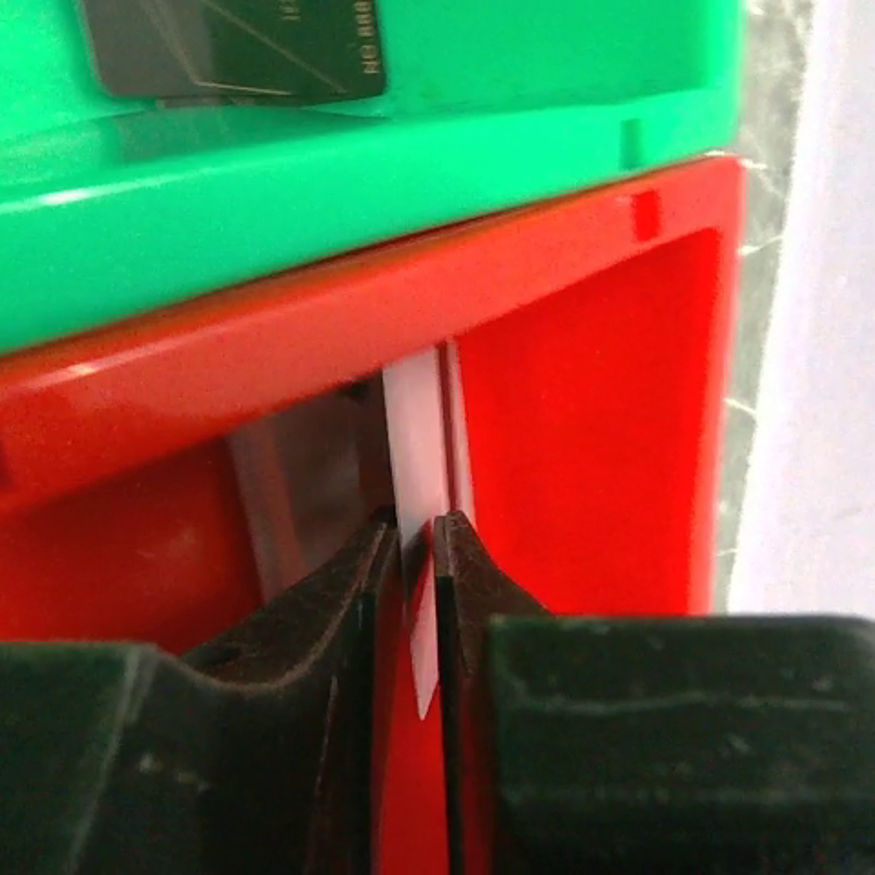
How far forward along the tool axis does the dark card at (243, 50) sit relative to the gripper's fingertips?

About 0.05 meters

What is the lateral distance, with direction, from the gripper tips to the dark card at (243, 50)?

0.03 meters left

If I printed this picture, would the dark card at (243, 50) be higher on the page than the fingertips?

Yes

